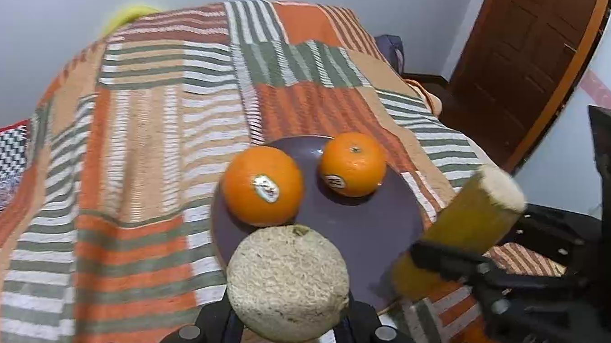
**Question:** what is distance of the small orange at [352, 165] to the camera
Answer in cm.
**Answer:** I'd say 23.5 cm.

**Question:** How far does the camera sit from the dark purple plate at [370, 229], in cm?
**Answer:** Roughly 25.0 cm.

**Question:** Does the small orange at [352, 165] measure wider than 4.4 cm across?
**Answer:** yes

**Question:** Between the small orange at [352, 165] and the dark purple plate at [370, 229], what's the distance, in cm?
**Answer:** Just about 6.1 cm.

